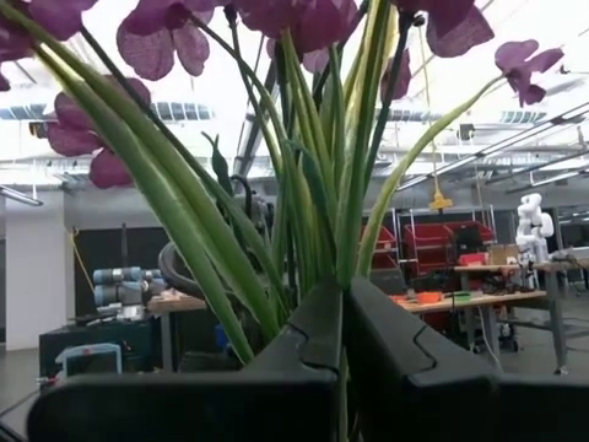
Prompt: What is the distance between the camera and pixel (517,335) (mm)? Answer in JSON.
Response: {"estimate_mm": 4203}

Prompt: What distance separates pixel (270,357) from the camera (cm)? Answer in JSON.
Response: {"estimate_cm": 6.3}

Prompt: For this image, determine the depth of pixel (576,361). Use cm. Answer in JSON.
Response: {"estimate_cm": 334.1}

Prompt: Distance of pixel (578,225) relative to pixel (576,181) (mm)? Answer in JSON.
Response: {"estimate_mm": 637}

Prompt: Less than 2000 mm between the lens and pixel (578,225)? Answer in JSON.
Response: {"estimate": false}

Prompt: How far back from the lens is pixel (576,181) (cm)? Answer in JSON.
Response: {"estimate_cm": 509.8}

